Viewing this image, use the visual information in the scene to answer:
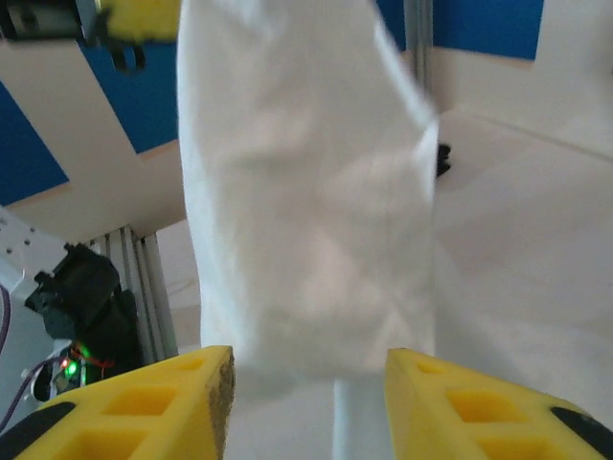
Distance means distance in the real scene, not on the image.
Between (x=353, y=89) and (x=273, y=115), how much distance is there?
27 mm

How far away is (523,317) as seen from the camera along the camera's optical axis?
407 mm

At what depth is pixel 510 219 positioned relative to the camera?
0.531 metres

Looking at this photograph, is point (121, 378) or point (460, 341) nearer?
point (121, 378)

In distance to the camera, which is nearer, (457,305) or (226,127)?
(226,127)

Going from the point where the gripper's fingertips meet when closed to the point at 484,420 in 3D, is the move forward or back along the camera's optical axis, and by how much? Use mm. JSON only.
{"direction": "back", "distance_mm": 22}

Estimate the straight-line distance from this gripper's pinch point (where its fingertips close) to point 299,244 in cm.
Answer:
4.0

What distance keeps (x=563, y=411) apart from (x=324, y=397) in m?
0.355

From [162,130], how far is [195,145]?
63.7 centimetres

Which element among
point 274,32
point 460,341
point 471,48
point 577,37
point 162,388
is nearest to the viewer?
point 162,388

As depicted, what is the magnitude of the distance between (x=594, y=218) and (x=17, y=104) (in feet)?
2.803

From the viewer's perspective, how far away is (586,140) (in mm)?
611

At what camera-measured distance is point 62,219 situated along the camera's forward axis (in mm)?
691

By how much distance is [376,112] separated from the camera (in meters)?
0.120

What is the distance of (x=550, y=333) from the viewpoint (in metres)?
0.386

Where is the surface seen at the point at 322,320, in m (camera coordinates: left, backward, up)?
(-0.006, -0.120, -0.029)

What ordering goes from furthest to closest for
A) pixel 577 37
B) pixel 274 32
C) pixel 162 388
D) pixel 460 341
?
pixel 577 37
pixel 460 341
pixel 274 32
pixel 162 388

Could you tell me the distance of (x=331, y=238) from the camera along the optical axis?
0.406 ft

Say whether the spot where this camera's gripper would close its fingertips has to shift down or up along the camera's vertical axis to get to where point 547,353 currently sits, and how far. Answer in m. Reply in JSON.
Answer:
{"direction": "down", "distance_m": 0.089}

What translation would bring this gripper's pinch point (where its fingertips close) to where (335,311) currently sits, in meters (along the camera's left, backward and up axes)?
(-0.009, -0.028, 0.007)

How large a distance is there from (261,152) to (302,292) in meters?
0.046

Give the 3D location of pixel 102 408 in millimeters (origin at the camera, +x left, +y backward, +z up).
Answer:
(34, -63, -30)

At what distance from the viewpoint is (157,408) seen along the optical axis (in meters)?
0.073

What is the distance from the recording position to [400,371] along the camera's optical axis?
81mm

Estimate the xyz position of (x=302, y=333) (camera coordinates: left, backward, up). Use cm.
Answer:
(0.1, -11.9, -3.3)

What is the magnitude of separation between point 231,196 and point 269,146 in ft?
0.064

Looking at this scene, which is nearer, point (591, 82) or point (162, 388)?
point (162, 388)
